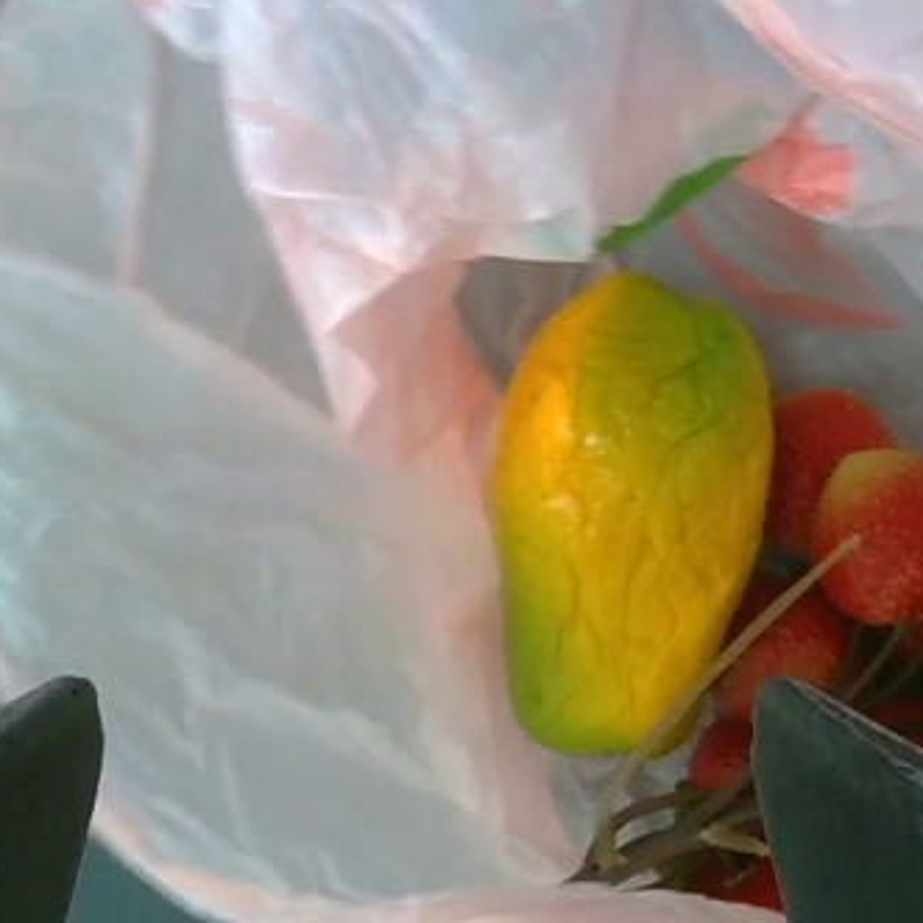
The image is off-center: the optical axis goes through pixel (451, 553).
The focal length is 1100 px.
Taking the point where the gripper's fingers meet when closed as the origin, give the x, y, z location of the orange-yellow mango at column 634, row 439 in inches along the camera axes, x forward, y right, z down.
(3.1, 1.6, -1.7)

